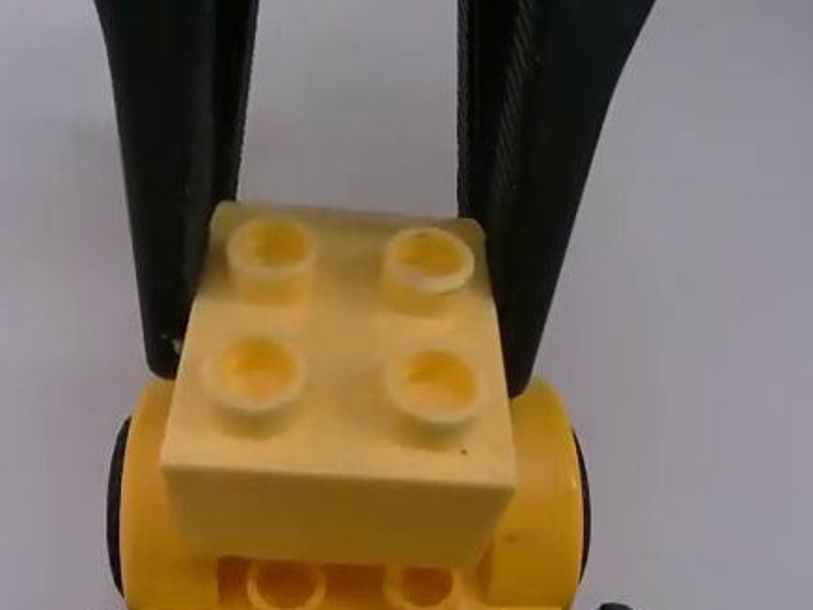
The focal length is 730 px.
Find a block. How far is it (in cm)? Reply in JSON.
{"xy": [340, 424], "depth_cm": 7.0}
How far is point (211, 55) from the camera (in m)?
0.07
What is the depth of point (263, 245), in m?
0.08
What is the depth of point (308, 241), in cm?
8.0
